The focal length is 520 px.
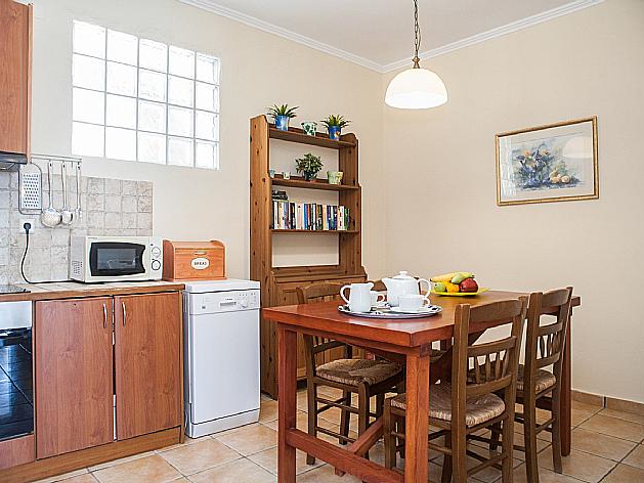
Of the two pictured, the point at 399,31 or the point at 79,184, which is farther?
the point at 399,31

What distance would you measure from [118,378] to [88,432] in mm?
295

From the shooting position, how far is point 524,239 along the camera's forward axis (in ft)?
13.3

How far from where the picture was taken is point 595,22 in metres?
3.68

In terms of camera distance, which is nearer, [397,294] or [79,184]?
[397,294]

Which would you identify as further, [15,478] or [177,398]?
[177,398]

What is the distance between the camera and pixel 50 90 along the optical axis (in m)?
3.10

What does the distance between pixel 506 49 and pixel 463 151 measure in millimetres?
872

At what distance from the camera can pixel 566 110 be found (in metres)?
3.82

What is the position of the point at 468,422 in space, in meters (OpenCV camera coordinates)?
(0.58, 0.72, 2.06)

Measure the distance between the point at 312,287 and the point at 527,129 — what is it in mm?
2310

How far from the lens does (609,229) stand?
11.8 ft

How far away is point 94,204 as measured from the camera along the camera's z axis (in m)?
3.26

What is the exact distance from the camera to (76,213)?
318cm

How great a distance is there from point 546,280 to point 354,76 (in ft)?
8.29

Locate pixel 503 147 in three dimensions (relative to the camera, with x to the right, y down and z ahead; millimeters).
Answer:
(1470, -760, 4197)

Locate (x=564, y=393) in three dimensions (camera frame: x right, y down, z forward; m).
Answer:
(1.35, 0.84, 2.87)

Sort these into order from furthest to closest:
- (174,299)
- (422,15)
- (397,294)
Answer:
(422,15), (174,299), (397,294)

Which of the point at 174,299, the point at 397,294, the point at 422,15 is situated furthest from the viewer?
the point at 422,15

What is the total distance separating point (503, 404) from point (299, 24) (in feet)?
10.6

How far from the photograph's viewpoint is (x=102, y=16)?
10.9ft

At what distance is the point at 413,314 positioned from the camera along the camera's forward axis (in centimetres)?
217

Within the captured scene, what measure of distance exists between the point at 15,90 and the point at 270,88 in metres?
2.03
